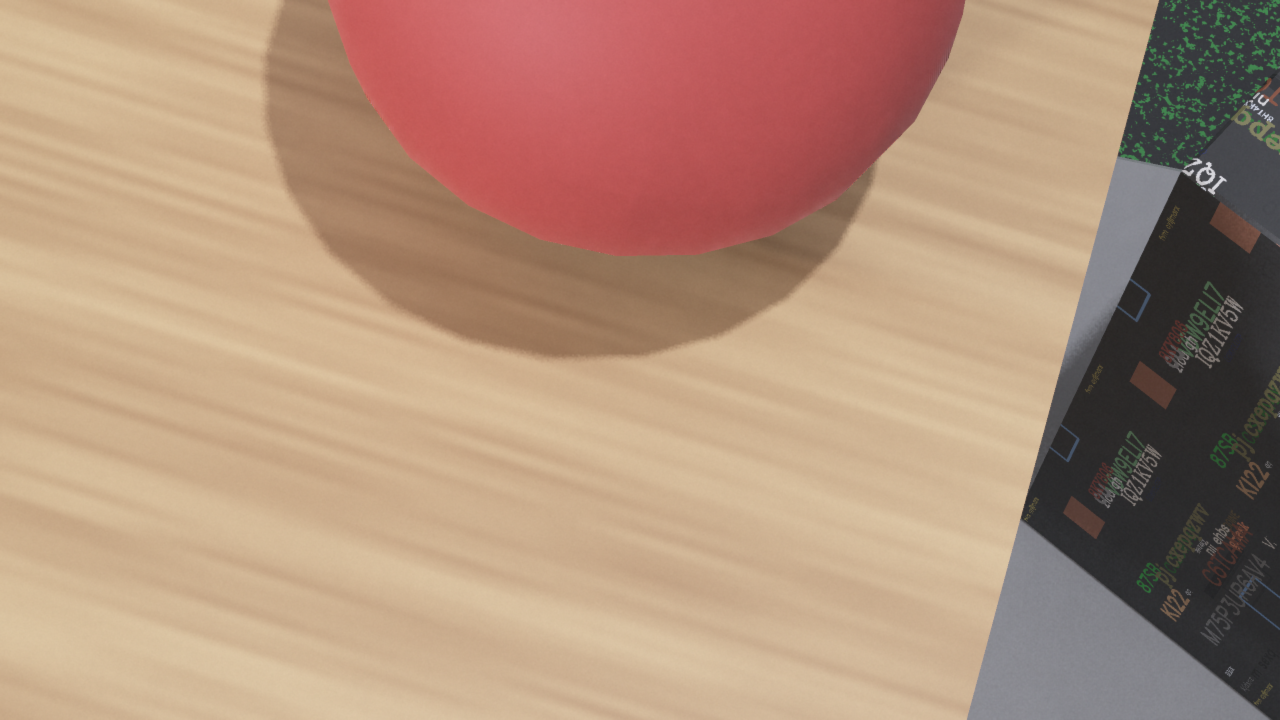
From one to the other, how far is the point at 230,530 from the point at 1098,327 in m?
0.475

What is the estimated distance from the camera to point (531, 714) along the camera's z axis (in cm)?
29.9

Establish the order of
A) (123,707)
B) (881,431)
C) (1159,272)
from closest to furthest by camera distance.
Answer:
(123,707) → (881,431) → (1159,272)

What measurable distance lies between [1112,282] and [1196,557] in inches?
3.88

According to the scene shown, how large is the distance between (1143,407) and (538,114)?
0.393 m

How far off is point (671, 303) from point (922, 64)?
4.2 centimetres

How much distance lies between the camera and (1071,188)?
331 mm

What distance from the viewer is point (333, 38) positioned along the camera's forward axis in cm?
33.2

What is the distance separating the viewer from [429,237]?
32.2 cm

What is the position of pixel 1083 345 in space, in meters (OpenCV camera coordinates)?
(0.107, -0.003, 0.752)

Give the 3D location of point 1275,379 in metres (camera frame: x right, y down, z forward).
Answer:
(0.125, 0.004, 0.615)

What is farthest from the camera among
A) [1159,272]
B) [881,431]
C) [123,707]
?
[1159,272]

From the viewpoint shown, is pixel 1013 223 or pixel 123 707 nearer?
pixel 123 707

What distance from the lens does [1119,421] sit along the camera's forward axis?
0.668m

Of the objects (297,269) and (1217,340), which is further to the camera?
(1217,340)

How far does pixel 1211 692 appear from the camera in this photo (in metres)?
0.714

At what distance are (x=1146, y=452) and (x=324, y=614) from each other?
0.392 metres

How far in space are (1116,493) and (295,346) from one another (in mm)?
402

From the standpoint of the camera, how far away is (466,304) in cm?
31.8

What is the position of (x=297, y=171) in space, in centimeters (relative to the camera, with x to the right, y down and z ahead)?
(-3.5, -2.0, 32.4)

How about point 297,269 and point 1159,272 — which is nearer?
point 297,269

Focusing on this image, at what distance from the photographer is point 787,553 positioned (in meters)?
0.309

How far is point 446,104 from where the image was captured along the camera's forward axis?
0.288m
